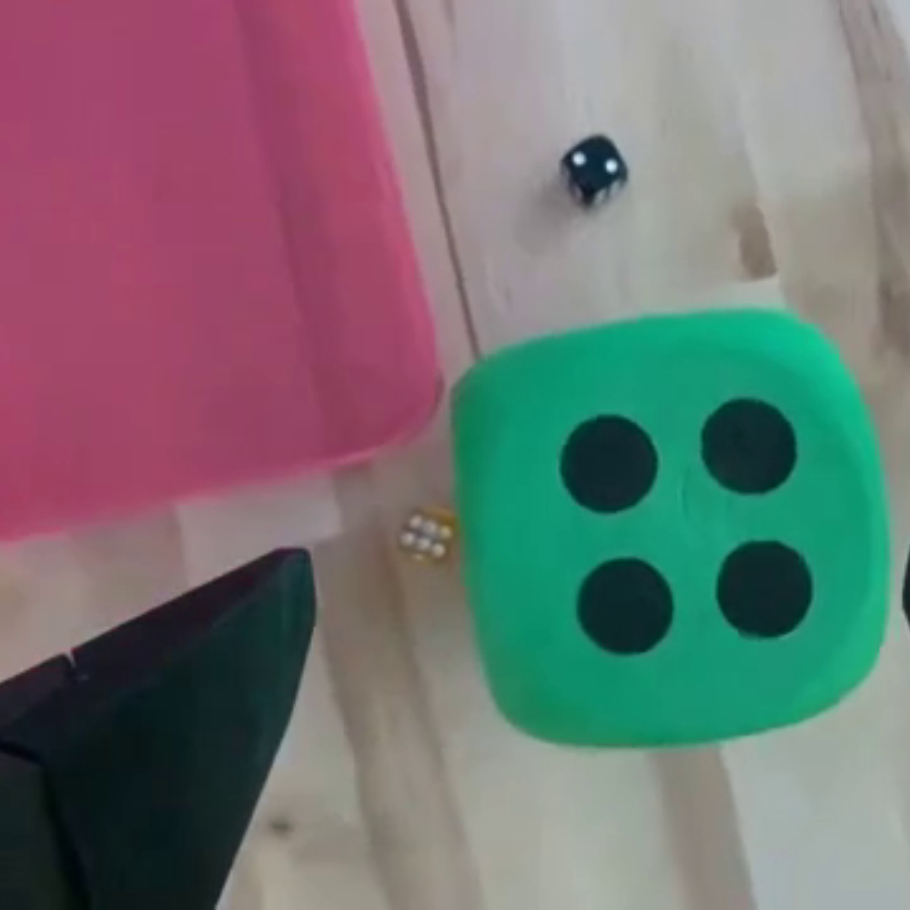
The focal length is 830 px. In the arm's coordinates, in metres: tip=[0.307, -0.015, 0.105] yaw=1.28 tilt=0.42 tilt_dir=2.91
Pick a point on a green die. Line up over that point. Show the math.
Green die: pixel (661, 527)
Going straight down, the gripper lands at: (615, 570)
Offset right in the image ≈ 0.008 m
Offset up in the image ≈ 0.008 m
Image right, in the arm's axes = (cos(yaw), sin(yaw)) = (cos(1.28), sin(1.28)) = (0.287, 0.958)
Image up, in the arm's axes = (-sin(yaw), cos(yaw)) = (-0.958, 0.287)
Move = offset right × image right + offset up × image up = 0.008 × (0.287, 0.958) + 0.008 × (-0.958, 0.287) = (-0.005, 0.010) m
Target = tip + move = (0.307, -0.015) + (-0.005, 0.010) = (0.302, -0.005) m
Length of the move = √((-0.005)² + 0.010²) = 0.011 m
Lined up before moving (within 0.02 m)? 0.011 < 0.02, so yes
